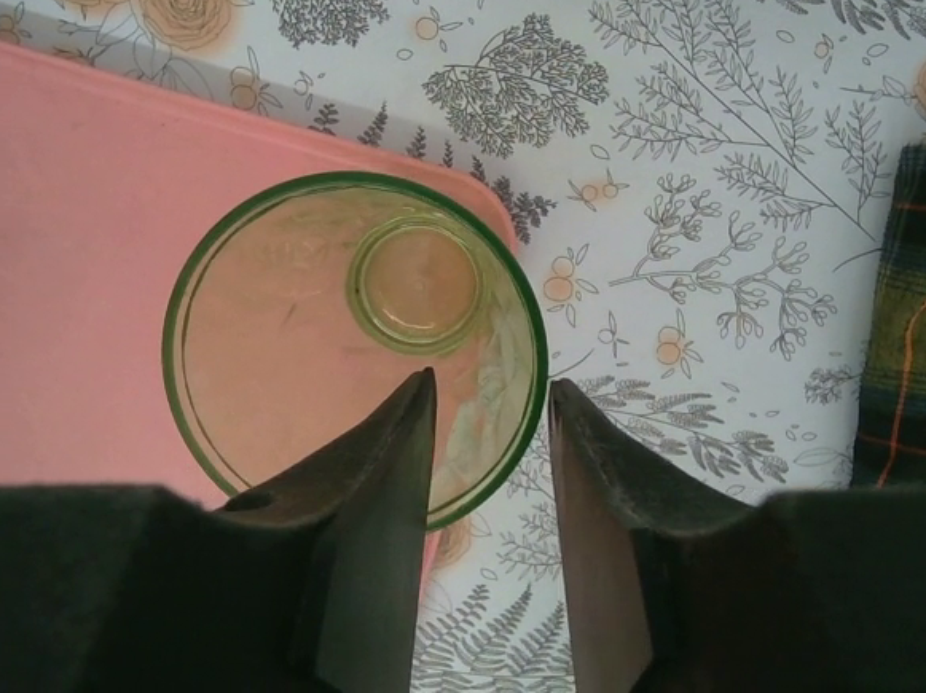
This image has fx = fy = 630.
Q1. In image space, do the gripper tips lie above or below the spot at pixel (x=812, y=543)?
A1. above

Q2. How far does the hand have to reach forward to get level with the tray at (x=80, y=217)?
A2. 0.116 metres

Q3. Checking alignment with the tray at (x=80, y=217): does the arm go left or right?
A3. left

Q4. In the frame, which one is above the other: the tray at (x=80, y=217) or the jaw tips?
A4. the tray at (x=80, y=217)

